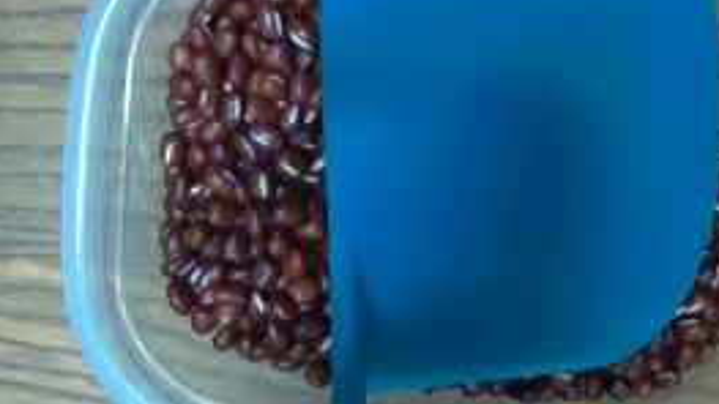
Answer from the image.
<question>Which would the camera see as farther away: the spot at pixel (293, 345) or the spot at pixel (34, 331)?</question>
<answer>the spot at pixel (34, 331)</answer>
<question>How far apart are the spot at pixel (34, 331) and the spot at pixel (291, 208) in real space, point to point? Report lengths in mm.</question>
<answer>approximately 101 mm</answer>
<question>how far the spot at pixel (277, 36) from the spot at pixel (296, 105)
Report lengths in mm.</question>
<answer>approximately 15 mm</answer>
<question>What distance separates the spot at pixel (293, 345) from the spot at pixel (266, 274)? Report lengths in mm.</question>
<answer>approximately 18 mm</answer>
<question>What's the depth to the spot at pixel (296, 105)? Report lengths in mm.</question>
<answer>approximately 188 mm</answer>
